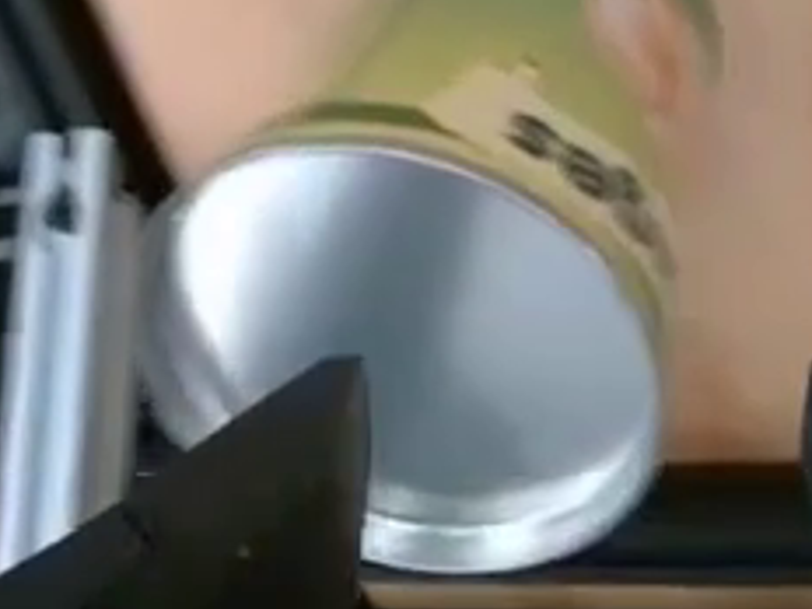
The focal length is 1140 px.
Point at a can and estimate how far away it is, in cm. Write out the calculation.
Location: (425, 236)
Edge pixels: (207, 178), (670, 248)
Size in pixels = √((670 − 207)² + (248 − 178)²) = 468 px
True size ≈ 5.4 cm
Distance from the camera = focal length × true size / size in pixels = 1140 × 5.4 / 468 = 13.2 cm
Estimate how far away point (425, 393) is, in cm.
13.7
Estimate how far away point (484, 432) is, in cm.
13.9
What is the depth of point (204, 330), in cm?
13.9
